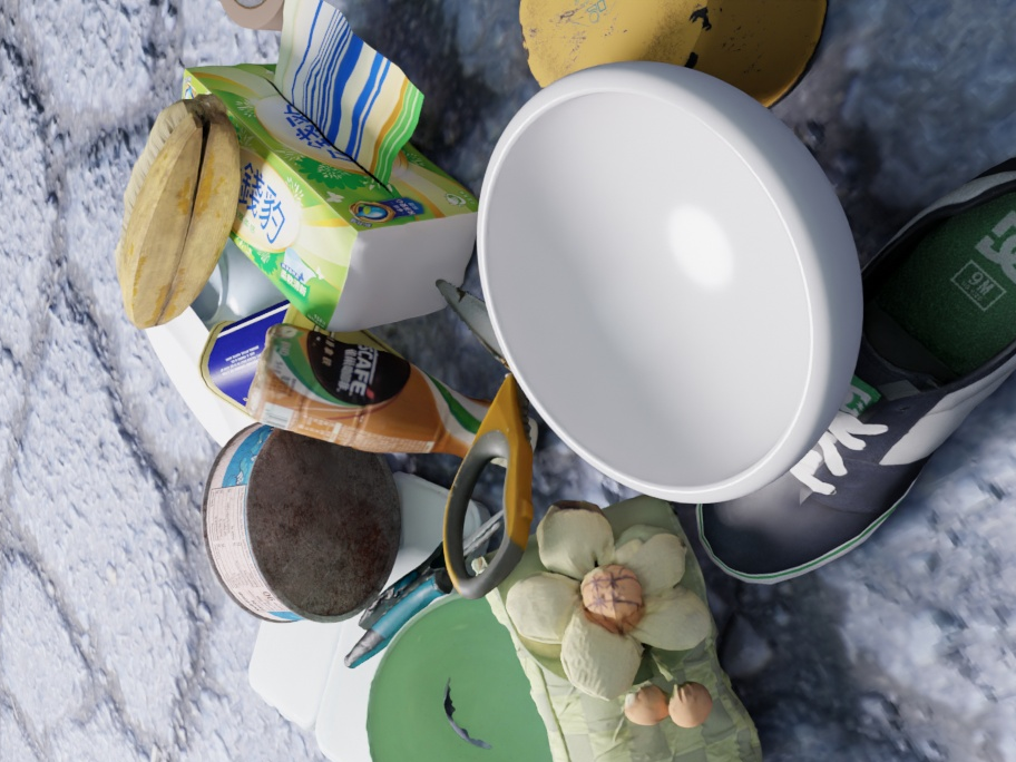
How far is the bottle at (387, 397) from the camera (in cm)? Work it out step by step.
Edge pixels: (255, 371), (527, 435)
Real size across the view ≈ 16.2 cm
Size in pixels = √((527 - 255)² + (435 - 371)²) = 279 px
Focal length ≈ 1020 px
Depth = focal length · real size / size in pixels = 1020 · 16.2 / 279 = 59.2 cm
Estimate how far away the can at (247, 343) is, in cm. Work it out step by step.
Edge pixels: (210, 390), (366, 332)
Real size across the view ≈ 11.0 cm
Size in pixels = √((366 - 210)² + (390 - 332)²) = 166 px
Depth = focal length · real size / size in pixels = 1020 · 11.0 / 166 = 67.6 cm
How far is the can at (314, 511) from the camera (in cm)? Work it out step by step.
Edge pixels: (202, 519), (401, 519)
Real size across the view ≈ 12.4 cm
Size in pixels = 401 - 202 = 199 px
Depth = focal length · real size / size in pixels = 1020 · 12.4 / 199 = 63.6 cm
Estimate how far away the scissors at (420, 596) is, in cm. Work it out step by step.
Edge pixels: (345, 658), (502, 527)
Real size across the view ≈ 12.7 cm
Size in pixels = √((502 - 345)² + (658 - 527)²) = 204 px
Depth = focal length · real size / size in pixels = 1020 · 12.7 / 204 = 63.5 cm
